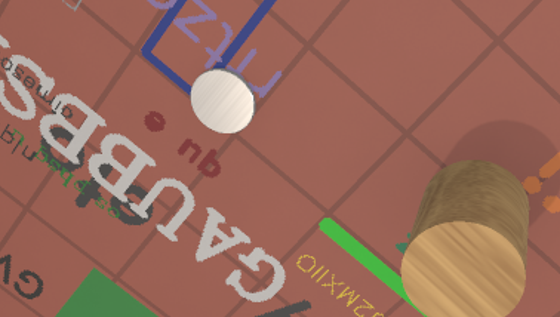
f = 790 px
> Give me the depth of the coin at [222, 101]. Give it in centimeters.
25.0 cm from the camera.
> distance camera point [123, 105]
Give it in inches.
Maybe 10.4 in.
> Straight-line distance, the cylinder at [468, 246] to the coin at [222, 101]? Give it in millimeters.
Somewhere around 92 mm.
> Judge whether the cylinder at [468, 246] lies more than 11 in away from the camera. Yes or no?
no
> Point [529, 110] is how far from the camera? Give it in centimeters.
That's 22.3 cm.
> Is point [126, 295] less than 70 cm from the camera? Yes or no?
yes
